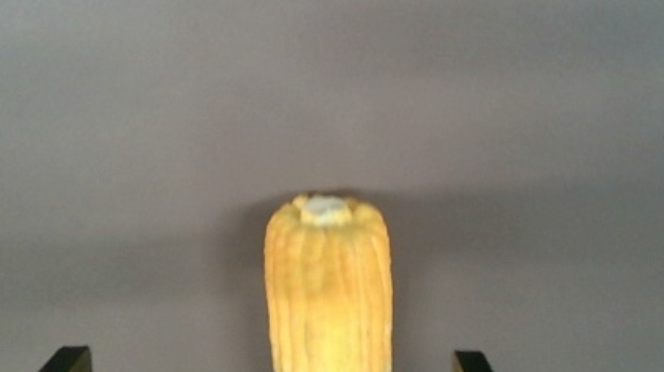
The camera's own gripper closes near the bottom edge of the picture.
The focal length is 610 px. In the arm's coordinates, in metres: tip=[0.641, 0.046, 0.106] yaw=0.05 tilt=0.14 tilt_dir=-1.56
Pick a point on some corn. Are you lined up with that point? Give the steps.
Corn: pixel (330, 360)
Spot straight below the gripper: (288, 256)
Gap right in the image ~ 0.016 m
Gap up in the image ~ -0.043 m
Image right, in the arm's axes = (cos(yaw), sin(yaw)) = (cos(0.05), sin(0.05)) = (0.999, 0.050)
Image up, in the arm's axes = (-sin(yaw), cos(yaw)) = (-0.050, 0.999)
Move = gap right * image right + gap up * image up = 0.016 * (0.999, 0.050) + (-0.043) * (-0.050, 0.999) = (0.018, -0.042) m
Goal = tip + move = (0.641, 0.046) + (0.018, -0.042) = (0.659, 0.004) m
Distance to move = sqrt(0.018**2 + (-0.042)**2) = 0.046 m
Lined up (within 0.02 m)? 0.046 >= 0.02, so no
